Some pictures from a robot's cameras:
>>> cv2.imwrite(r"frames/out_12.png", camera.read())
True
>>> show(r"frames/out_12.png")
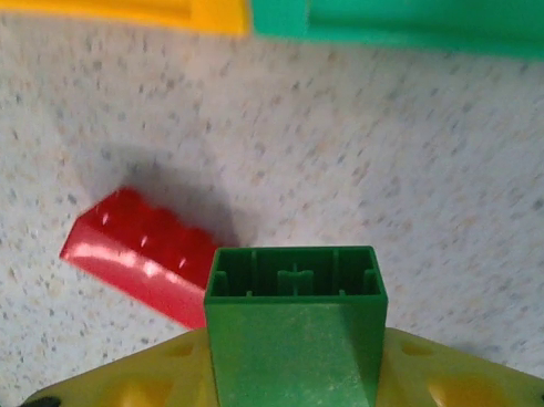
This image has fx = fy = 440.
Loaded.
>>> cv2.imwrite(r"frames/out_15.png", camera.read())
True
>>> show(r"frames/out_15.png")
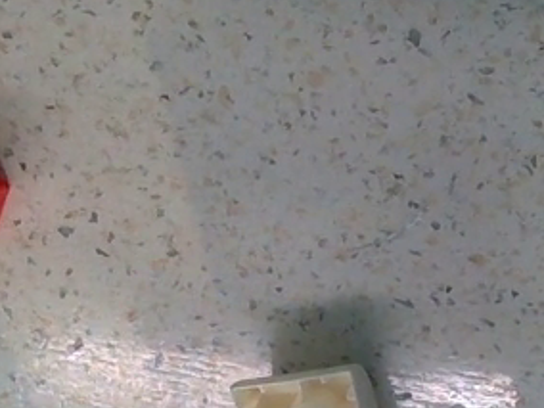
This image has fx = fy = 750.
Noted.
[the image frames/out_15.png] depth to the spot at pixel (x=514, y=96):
17.9 cm
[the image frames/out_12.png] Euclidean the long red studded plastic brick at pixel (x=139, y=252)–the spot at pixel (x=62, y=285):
7.0 cm
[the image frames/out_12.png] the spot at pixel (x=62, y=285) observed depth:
20.3 cm
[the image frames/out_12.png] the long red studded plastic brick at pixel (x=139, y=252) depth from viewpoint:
15.6 cm
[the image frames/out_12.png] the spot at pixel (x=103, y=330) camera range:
20.9 cm
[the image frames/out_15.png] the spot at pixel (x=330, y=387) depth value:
18.3 cm
